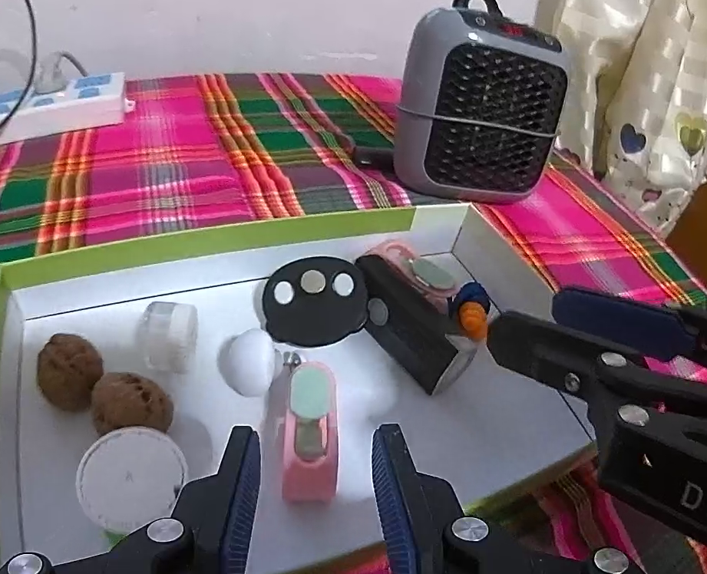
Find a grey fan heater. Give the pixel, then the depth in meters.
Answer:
[483, 103], 0.275 meters

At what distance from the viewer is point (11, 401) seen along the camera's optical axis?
142mm

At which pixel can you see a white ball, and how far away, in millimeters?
(248, 361), 168 millimeters

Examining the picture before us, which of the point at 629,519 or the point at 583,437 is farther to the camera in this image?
the point at 583,437

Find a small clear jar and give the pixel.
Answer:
[169,334]

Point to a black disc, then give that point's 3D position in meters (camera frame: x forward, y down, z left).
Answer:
[315, 301], at (0.202, 0.006, 0.016)

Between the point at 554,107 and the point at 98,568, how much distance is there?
13.11 inches

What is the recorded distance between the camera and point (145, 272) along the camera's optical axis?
0.20 m

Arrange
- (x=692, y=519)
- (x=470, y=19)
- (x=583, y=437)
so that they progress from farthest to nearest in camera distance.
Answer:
1. (x=470, y=19)
2. (x=583, y=437)
3. (x=692, y=519)

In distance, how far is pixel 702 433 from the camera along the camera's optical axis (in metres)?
0.07

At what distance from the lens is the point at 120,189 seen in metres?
0.27

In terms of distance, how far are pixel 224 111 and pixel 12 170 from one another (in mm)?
189

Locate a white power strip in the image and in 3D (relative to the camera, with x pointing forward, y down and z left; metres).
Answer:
(68, 112), at (0.315, -0.147, 0.227)

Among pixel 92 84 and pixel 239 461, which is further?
pixel 92 84

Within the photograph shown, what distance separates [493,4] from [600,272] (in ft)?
0.68

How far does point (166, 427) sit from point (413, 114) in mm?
232

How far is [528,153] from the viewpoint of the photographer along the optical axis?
0.30 metres

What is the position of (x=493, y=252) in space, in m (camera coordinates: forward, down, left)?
(0.245, -0.019, -0.075)

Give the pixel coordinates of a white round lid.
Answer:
(131, 479)

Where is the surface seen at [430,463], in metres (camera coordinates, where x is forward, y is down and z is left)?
(0.173, 0.068, -0.031)

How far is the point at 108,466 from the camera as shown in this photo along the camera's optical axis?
0.11 metres

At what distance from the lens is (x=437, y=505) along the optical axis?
86mm

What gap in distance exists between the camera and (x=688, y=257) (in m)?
0.86
